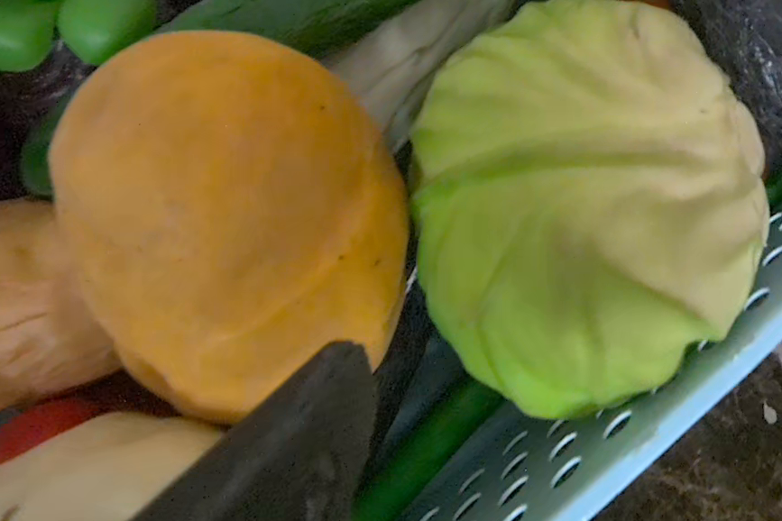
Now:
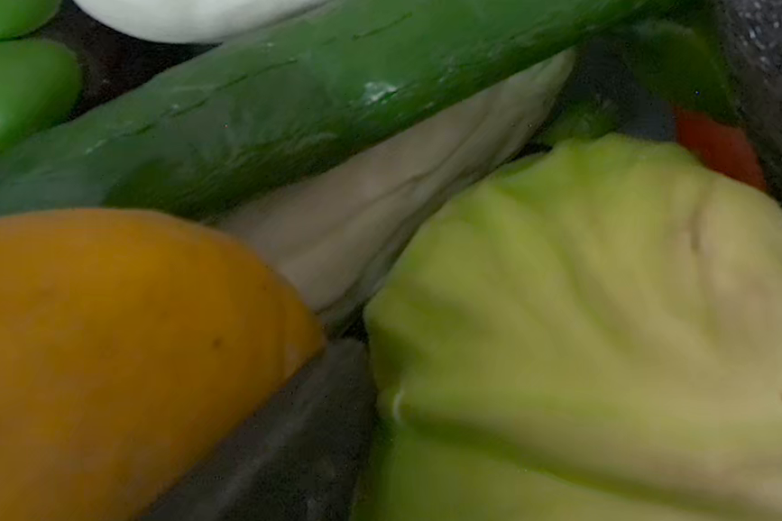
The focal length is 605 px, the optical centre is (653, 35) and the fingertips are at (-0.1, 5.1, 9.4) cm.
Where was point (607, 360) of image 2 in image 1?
[594, 102]
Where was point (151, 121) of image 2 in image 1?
[238, 4]
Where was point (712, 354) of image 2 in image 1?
[657, 91]
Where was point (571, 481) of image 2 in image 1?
[586, 166]
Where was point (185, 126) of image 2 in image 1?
[263, 4]
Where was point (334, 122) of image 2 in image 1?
out of view
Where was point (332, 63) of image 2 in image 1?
out of view
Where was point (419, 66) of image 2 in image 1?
out of view
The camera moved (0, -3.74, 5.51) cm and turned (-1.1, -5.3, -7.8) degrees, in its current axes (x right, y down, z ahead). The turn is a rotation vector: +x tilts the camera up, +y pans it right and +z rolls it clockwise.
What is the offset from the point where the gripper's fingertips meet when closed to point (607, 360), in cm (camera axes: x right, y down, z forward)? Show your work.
In image 1: (594, 102)
Lens distortion: small
Without the rotation = (594, 102) rotated by (1.1, 5.3, 7.8) degrees = (642, 85)
Parallax in y = 85 - 360 = -275 px
Pixels from centre = 85 - 35 = 50 px
Depth = (focal length * move down - pixels from centre * move ahead) / parallax = (605 * (-3.74) - 50 * 5.51) / (-275) = (-2262.7 - 275.5) / (-275) = -2538.2 / (-275) = 9.2 cm
Right of the camera: about -0.7 cm
Down from the camera: about 4.6 cm
Offset = (right, down, depth) - fingertips = (-0.7, 4.6, 9.2) - (-0.1, 5.1, 9.4) = (-0.6, -0.5, -0.2) cm
If I closed now, would that point be between the fingertips? yes
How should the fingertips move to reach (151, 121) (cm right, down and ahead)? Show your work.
In image 1: (238, 4)
Lens distortion: small
Without the rotation = (238, 4) rotated by (1.1, 5.3, 7.8) degrees = (323, -55)
Parallax in y = -55 - 121 = -176 px
Pixels from centre = -55 - 35 = -90 px
Depth = (focal length * move down - pixels from centre * move ahead) / parallax = (605 * (-3.74) - (-90) * 5.51) / (-176) = (-2262.7 - (-495.9)) / (-176) = -1766.8 / (-176) = 10.0 cm
Right of the camera = (x - centre x) * depth / focal length = (151 - 653) * 10.0 / 605 = -8.3 cm
Down from the camera = (y - centre y) * depth / focal length = (121 - 35) * 10.0 / 605 = 1.4 cm
Offset = (right, down, depth) - fingertips = (-8.3, 1.4, 10.0) - (-0.1, 5.1, 9.4) = (-8.2, -3.7, 0.6) cm
If I closed now, would that point be between the fingertips? no
